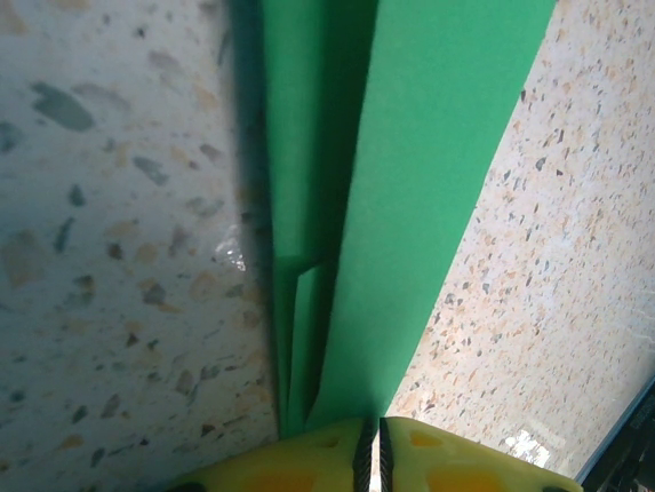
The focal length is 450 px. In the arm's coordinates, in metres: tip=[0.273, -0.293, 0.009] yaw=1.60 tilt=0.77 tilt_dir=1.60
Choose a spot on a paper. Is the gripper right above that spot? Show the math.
Paper: at (423, 172)
Spot straight below the gripper: (371, 437)
Gap right in the image ≈ 0.006 m
Gap up in the image ≈ 0.056 m
Image right, in the arm's axes = (cos(yaw), sin(yaw)) = (cos(1.60), sin(1.60)) = (-0.029, 1.000)
Image up, in the arm's axes = (-sin(yaw), cos(yaw)) = (-1.000, -0.029)
Move = gap right · image right + gap up · image up = 0.006 · (-0.029, 1.000) + 0.056 · (-1.000, -0.029) = (-0.056, 0.004) m
Goal = tip + move = (0.273, -0.293) + (-0.056, 0.004) = (0.217, -0.289) m
Length of the move = √((-0.056)² + 0.004²) = 0.056 m
Lined up (within 0.02 m)? 0.056 ≥ 0.02, so no
